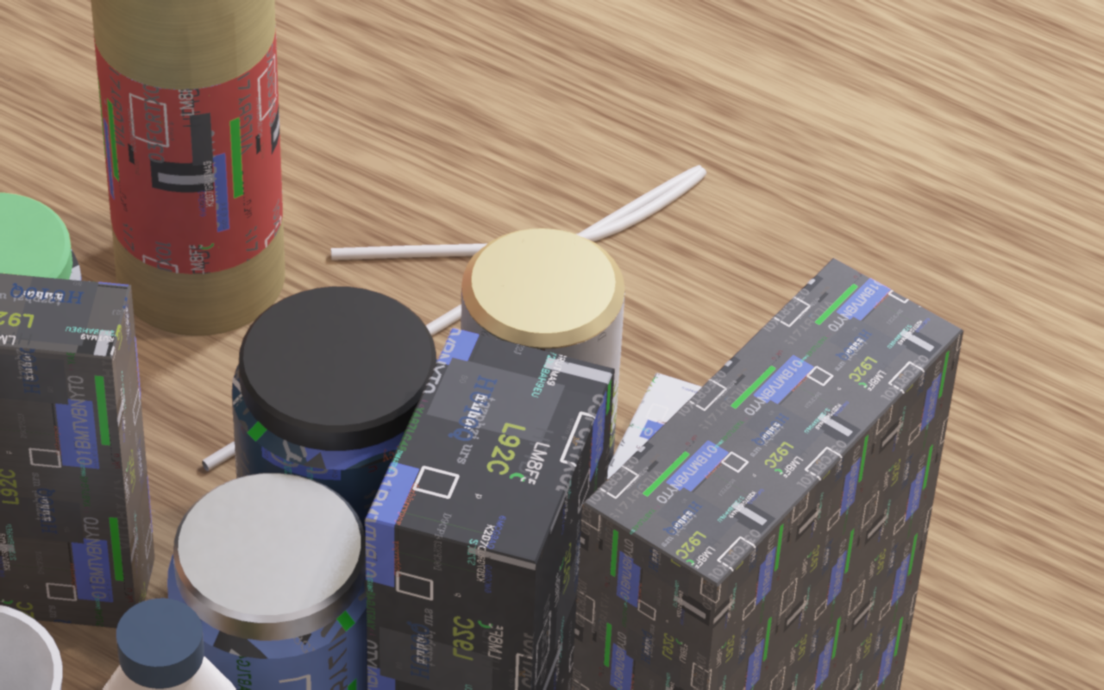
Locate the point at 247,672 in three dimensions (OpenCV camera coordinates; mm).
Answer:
(-115, 124, 1288)

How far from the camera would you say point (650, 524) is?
45.79 inches

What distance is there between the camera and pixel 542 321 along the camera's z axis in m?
1.36

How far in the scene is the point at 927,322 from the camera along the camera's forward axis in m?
1.23

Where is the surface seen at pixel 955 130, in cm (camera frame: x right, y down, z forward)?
(19.1, -10.2, 161.6)

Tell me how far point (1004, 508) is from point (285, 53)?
424 millimetres

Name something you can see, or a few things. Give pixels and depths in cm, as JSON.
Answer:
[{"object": "box", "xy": [486, 521], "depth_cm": 124.2}]

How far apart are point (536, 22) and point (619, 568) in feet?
1.75

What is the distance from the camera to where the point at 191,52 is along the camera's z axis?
1.39m

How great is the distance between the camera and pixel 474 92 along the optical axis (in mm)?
1623

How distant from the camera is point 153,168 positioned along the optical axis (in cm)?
143.8

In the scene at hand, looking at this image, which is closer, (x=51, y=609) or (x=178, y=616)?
(x=178, y=616)

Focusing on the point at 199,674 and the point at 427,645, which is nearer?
the point at 199,674

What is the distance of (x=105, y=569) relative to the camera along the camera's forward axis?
4.501ft

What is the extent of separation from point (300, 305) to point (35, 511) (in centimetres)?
13.3

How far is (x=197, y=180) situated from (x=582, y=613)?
32.5cm

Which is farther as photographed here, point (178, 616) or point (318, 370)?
point (318, 370)

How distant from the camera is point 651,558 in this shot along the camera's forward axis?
116.2 cm
